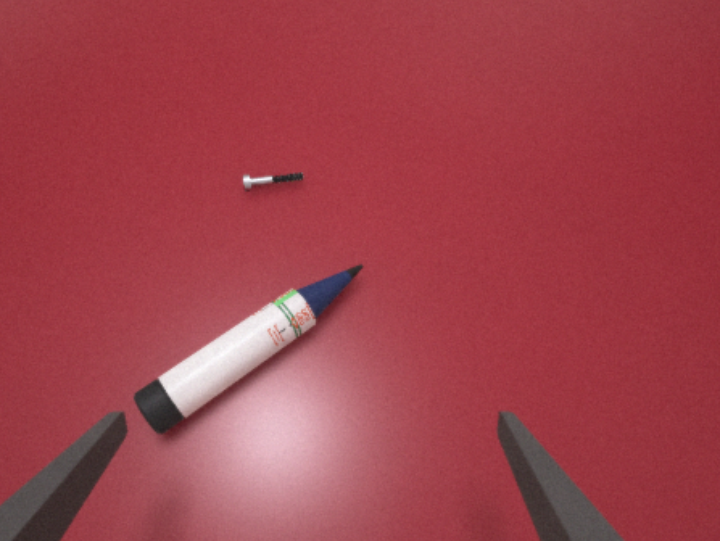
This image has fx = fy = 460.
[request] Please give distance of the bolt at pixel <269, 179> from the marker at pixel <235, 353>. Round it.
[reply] About 9 centimetres apart.
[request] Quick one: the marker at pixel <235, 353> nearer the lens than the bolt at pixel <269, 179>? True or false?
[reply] true
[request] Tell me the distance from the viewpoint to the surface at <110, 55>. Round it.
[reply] Roughly 26 centimetres from the viewpoint.
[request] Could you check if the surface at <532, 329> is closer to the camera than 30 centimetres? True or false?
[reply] true
